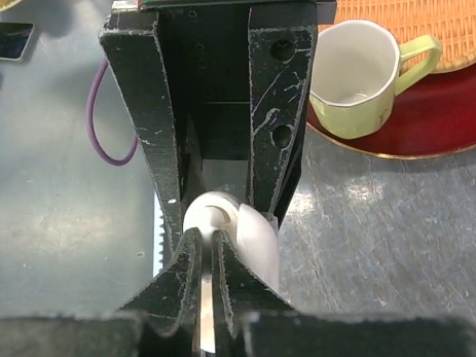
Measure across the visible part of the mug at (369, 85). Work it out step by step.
Actual size ≈ 10.5 cm
Edge pixels: (357, 137), (383, 28)
Apparent size = √((383 - 357)² + (137 - 28)²) = 112 px
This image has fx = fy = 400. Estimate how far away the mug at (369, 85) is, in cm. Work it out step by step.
Distance from the camera = focal length · actual size / apparent size = 400 · 10.5 / 112 = 37.5 cm
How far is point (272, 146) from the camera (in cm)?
15.1
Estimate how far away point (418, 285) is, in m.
0.383
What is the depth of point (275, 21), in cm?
12.5
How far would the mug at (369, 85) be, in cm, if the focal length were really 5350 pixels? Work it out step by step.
Distance from the camera = focal length · actual size / apparent size = 5350 · 10.5 / 112 = 501.6 cm
